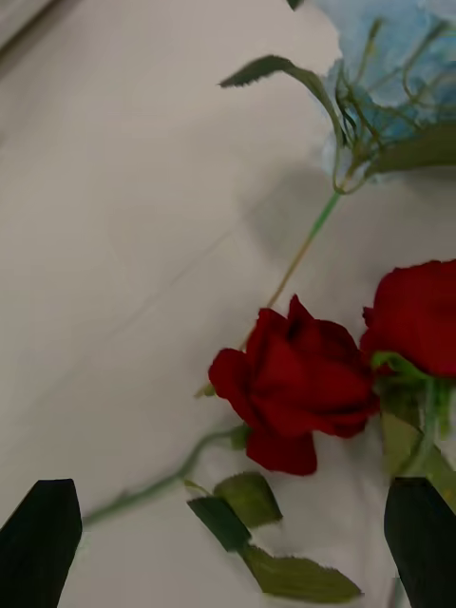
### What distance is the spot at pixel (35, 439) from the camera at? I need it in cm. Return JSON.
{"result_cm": 31.8}

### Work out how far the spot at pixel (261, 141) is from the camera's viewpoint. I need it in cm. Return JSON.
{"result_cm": 32.7}

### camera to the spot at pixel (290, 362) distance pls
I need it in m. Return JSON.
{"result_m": 0.193}

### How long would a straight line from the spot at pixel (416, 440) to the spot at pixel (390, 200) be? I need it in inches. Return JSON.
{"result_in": 6.6}

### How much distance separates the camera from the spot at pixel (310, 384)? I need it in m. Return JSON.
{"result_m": 0.188}

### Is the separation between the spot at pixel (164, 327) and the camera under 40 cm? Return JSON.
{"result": true}

